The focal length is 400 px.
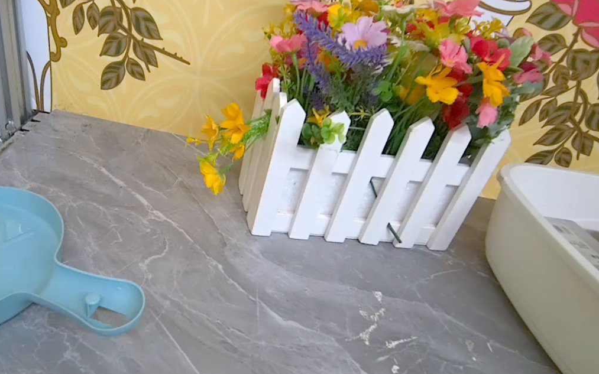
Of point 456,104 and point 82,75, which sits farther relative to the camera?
point 82,75

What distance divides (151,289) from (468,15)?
29.8cm

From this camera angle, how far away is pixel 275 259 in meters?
0.344

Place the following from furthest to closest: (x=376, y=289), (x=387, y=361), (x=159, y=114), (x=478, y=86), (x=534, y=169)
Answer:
(x=159, y=114), (x=534, y=169), (x=376, y=289), (x=478, y=86), (x=387, y=361)

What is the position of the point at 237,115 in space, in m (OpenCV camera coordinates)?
(-0.050, -0.051, 0.309)

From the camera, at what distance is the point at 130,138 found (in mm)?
453

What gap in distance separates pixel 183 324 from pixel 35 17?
0.407 meters

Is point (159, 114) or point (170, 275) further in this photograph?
point (159, 114)

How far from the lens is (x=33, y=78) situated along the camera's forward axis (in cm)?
46.1

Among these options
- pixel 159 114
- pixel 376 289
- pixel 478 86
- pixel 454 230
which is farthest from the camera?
pixel 159 114

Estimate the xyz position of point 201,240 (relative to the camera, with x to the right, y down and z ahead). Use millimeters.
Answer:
(-86, 43, 333)

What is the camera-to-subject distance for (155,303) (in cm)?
26.0

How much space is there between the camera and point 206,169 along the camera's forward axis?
1.085 feet

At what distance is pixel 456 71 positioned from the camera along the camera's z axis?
323 millimetres

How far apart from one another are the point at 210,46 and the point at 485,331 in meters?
0.386

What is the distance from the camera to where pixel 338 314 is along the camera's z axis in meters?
0.311

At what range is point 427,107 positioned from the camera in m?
0.350

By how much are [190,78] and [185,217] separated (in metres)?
0.207

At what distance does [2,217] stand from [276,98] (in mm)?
238

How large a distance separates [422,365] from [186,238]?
7.80 inches

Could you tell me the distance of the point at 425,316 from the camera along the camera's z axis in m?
0.341

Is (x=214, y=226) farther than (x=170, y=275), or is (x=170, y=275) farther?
(x=214, y=226)

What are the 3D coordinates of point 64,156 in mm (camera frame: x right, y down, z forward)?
(-247, -32, 380)
